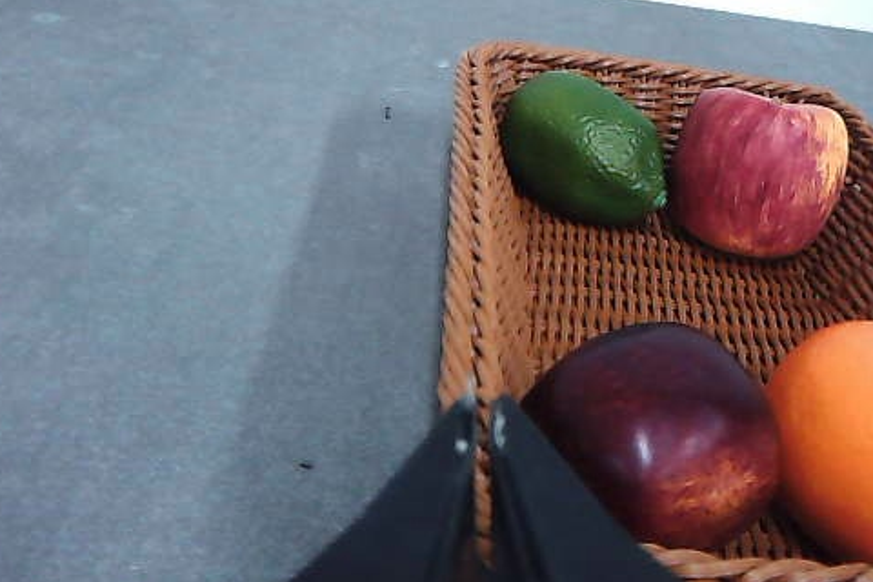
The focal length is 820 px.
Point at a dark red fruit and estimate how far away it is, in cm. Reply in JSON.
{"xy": [661, 431], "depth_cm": 19.8}
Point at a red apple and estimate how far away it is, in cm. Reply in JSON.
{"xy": [761, 170], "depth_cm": 33.2}
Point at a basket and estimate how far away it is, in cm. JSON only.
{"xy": [561, 277], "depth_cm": 33.9}
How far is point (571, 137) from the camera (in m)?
0.349
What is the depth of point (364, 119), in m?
0.453
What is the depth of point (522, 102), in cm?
36.7
